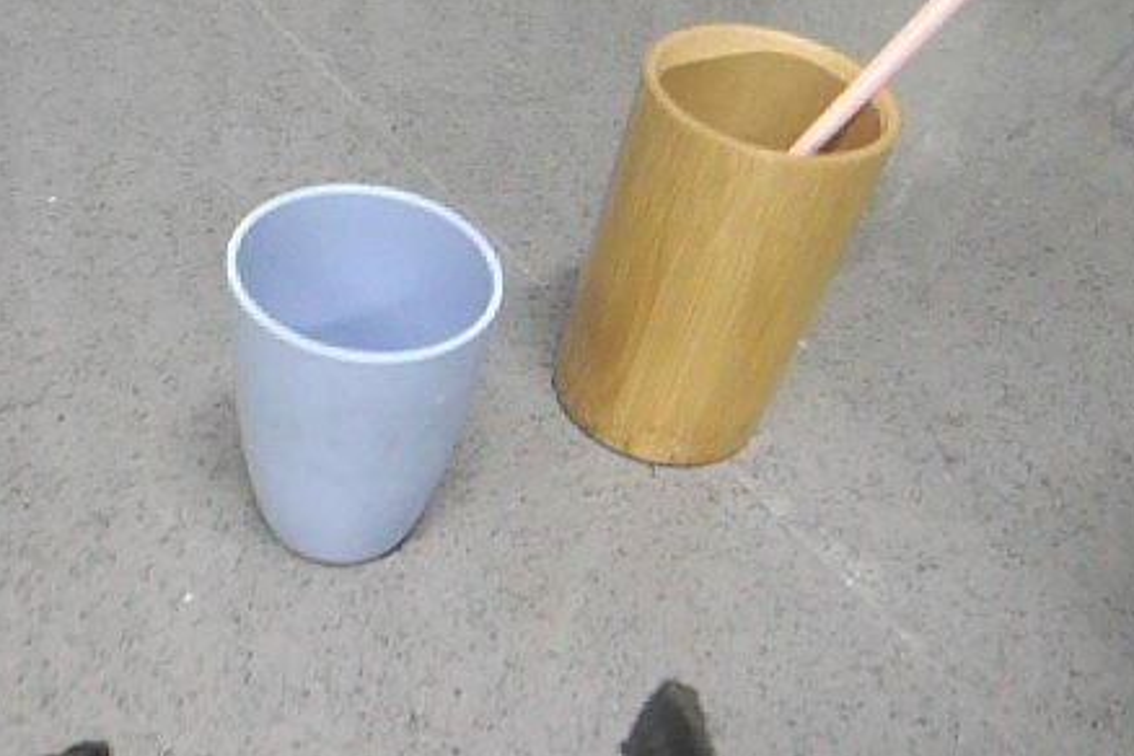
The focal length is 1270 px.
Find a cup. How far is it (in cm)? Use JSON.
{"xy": [358, 366], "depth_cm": 33.6}
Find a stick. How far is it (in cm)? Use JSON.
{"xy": [876, 68], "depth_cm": 40.3}
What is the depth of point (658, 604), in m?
0.43
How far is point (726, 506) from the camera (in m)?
0.47
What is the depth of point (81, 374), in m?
0.47
